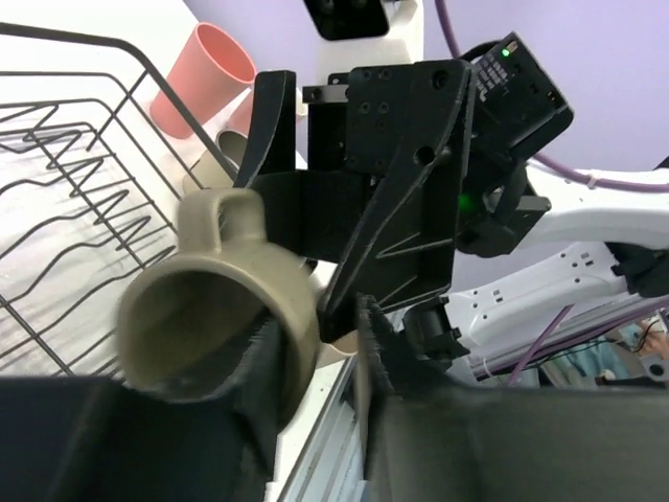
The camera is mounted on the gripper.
what is distance of the spot at pixel column 452, row 162 to the camera
Measure in centimetres. Just the number.
16.9
What is the depth value of the spot at pixel column 498, row 134? Measure in centimetres. Just the number.
24.0
Roughly how far is the spot at pixel column 257, row 130 from the spot at pixel column 498, row 134 in the actual scene? Measure in centimetres. Just the number.
14.0
For the spot at pixel column 209, row 369 and the spot at pixel column 257, row 130, which is farther from the camera?
spot at pixel column 257, row 130
Which lies at the greater depth: the spot at pixel column 651, row 145 or the spot at pixel column 303, row 334?
spot at pixel column 651, row 145
what is distance of the spot at pixel column 408, row 92 to the camera
Measure in centimetres. Just the number.
16.9
How far does the spot at pixel column 651, row 145 sit from the spot at pixel column 452, row 162? Measure in centimetres. Just the number.
69.6
How distant is the spot at pixel column 408, row 92 from the spot at pixel column 303, row 334? Measure in centimetres. Just the number.
11.2
